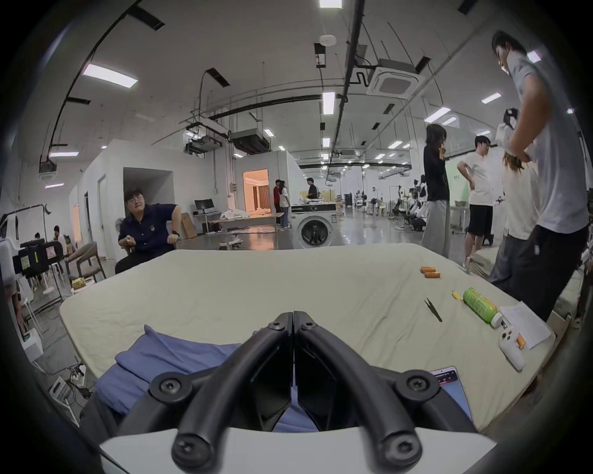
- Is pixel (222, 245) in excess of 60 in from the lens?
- yes
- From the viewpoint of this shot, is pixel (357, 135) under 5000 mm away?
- no
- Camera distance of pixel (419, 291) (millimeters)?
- 511 mm
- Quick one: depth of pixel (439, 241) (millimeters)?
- 1410 mm
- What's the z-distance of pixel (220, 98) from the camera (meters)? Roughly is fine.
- 4.92 m
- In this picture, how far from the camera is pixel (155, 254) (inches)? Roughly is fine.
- 54 in
